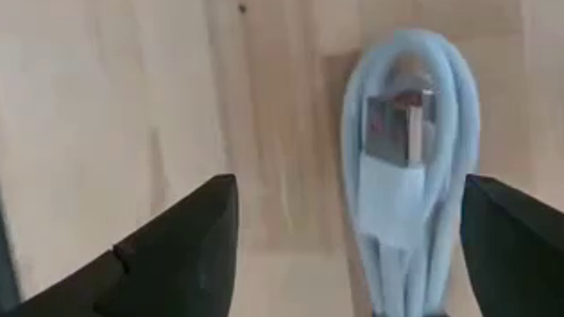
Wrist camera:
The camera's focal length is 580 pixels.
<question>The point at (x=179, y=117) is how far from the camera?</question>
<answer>About 5.7 in.</answer>
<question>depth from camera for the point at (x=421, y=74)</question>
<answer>About 4.7 in.</answer>
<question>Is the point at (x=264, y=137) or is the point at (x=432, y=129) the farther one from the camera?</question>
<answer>The point at (x=264, y=137).</answer>
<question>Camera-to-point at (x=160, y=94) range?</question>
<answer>About 5.7 in.</answer>
